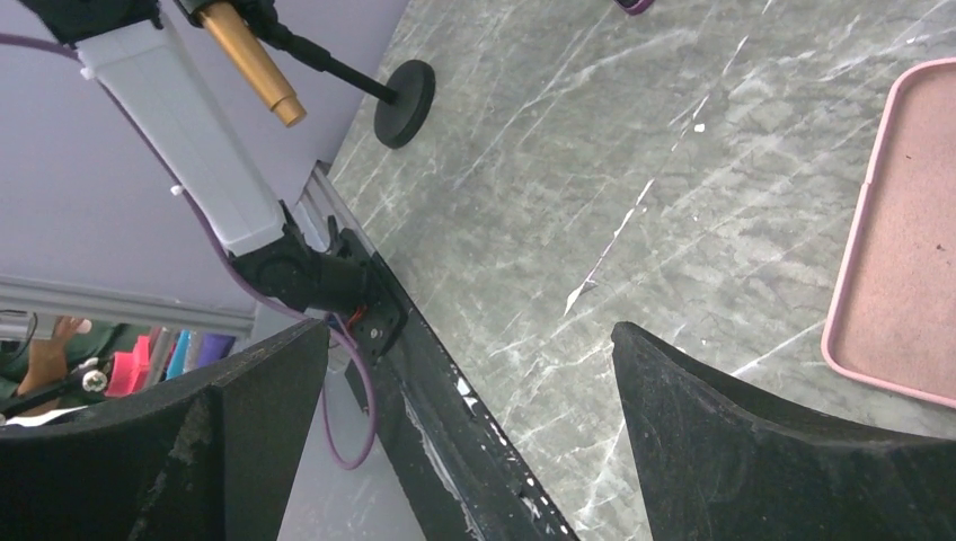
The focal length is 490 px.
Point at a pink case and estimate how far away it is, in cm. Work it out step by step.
Pixel: (903, 225)
Opposite edges: (888, 94), (888, 390)
Apparent span = 390 - 94 = 296 px
Physical span: about 13.9 cm
Distance = focal length * physical span / apparent span = 490 * 13.9 / 296 = 23.0 cm
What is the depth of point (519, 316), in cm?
38.7
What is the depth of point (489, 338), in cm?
40.6
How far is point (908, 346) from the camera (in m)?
0.213
